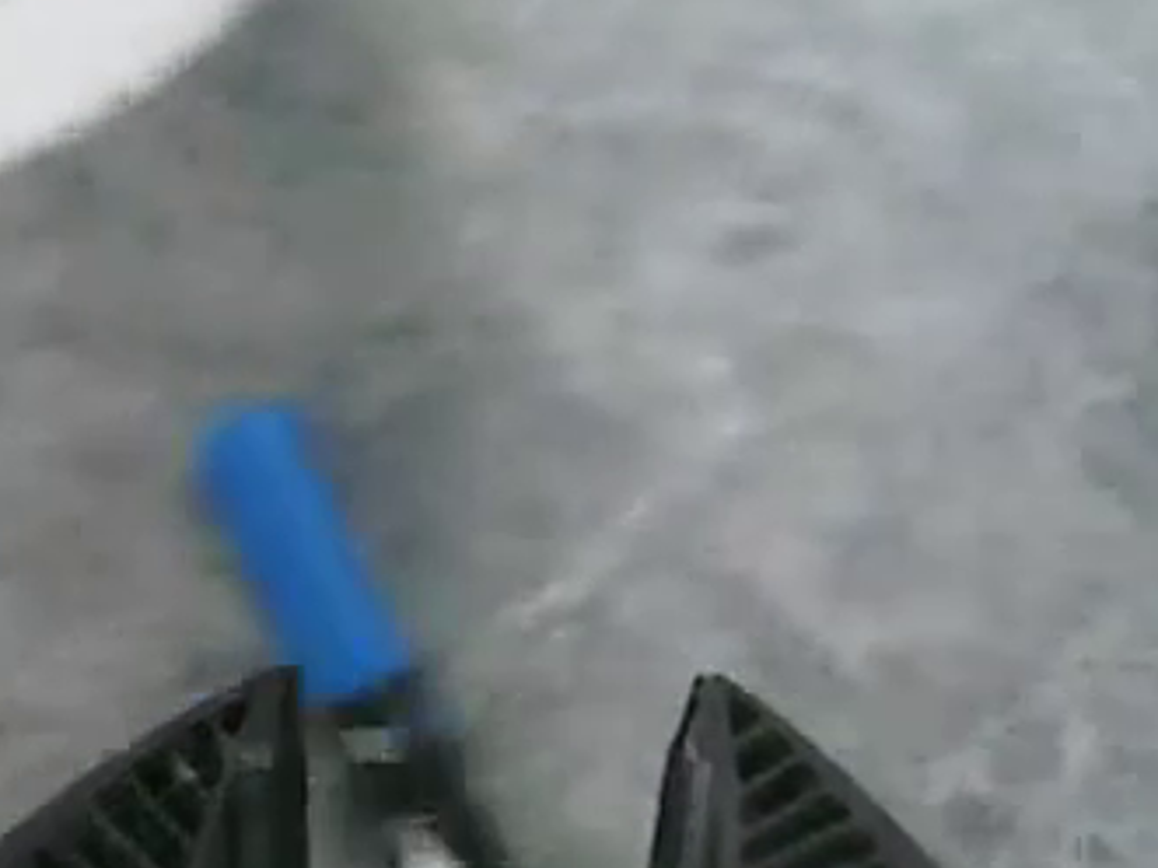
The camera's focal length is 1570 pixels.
The estimated length of the blue cap is 29 mm.
The blue cap has a width of 11 mm.
The blue cap and the grey mat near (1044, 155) differ in depth, and the closer of them is the blue cap.
